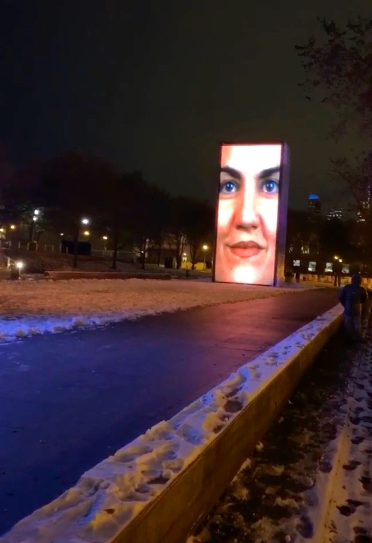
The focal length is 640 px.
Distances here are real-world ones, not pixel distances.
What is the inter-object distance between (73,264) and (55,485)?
141 ft

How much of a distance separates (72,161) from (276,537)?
153ft

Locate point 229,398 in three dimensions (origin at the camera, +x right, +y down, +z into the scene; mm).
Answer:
(448, 1294, 6531)

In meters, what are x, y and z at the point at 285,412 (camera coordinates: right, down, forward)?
(1.37, 1.93, 8.81)

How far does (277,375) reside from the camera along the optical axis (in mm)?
7977

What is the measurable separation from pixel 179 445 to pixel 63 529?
1.67 meters

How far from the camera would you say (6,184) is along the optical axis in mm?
47422

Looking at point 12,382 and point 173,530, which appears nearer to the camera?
point 173,530

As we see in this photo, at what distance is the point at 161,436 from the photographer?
529cm

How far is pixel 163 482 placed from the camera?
4.10m

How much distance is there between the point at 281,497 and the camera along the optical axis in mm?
5551

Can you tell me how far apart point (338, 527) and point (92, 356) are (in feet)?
18.0

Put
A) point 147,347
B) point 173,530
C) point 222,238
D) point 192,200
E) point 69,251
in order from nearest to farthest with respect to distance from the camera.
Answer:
1. point 173,530
2. point 147,347
3. point 222,238
4. point 69,251
5. point 192,200

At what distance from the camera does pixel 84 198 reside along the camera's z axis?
159 feet

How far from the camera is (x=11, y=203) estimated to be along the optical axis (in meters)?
49.0

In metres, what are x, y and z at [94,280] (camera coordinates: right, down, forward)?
(-4.90, 0.47, 34.15)

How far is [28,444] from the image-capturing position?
5450 mm

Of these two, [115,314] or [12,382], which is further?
[115,314]

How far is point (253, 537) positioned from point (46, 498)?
1.54m

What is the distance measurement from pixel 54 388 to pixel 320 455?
310 cm

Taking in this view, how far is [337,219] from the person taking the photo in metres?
76.0

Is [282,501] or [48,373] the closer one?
[282,501]

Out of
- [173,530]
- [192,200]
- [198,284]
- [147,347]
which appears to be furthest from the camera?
[192,200]
